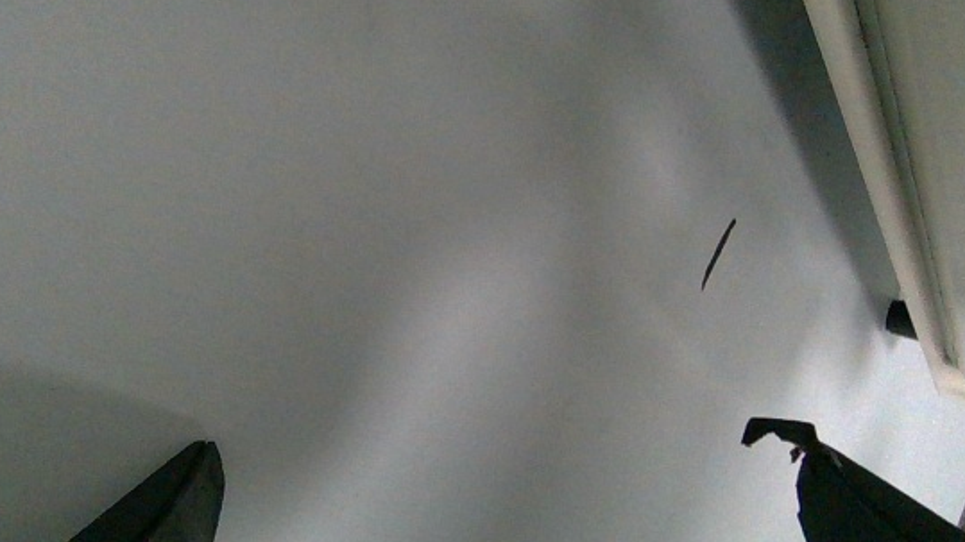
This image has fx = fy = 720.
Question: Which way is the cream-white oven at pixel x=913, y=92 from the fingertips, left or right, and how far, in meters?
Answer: 0.095 meters to the right.

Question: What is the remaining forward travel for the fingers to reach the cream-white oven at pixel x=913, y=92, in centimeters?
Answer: 7.5 centimeters.

